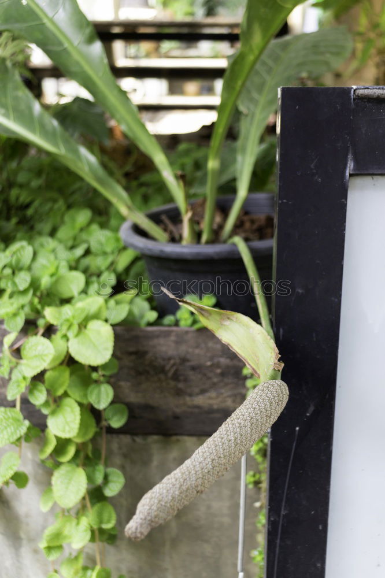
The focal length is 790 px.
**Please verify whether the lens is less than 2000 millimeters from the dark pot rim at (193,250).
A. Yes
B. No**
A. Yes

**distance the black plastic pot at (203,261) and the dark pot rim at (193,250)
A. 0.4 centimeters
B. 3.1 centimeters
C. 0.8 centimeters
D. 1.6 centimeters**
B. 3.1 centimeters

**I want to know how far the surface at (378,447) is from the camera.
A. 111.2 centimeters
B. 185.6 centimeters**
A. 111.2 centimeters

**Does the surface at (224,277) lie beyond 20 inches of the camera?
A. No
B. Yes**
B. Yes

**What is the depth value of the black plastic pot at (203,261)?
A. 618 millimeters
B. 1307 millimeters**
B. 1307 millimeters

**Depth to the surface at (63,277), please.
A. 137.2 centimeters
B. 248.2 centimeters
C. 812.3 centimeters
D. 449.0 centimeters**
A. 137.2 centimeters

